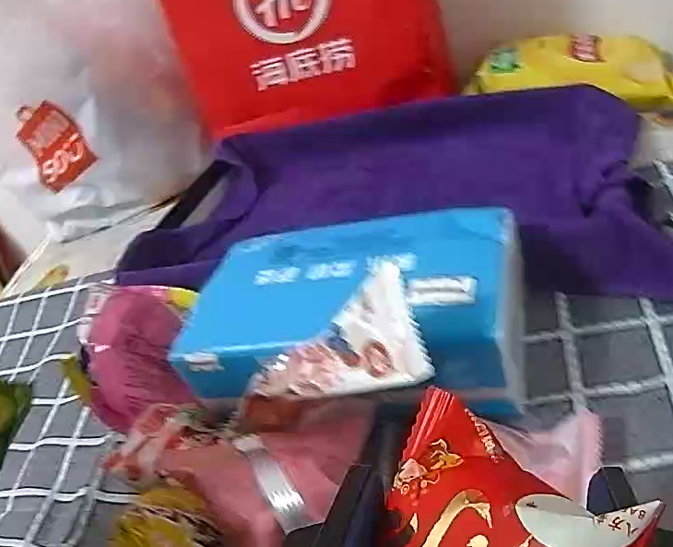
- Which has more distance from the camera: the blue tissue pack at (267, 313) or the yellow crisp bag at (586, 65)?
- The yellow crisp bag is further away.
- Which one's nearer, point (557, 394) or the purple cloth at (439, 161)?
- It looks like point (557, 394) is nearer.
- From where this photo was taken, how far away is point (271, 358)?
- The camera is 240 mm from point (271, 358).
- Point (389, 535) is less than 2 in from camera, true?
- No.
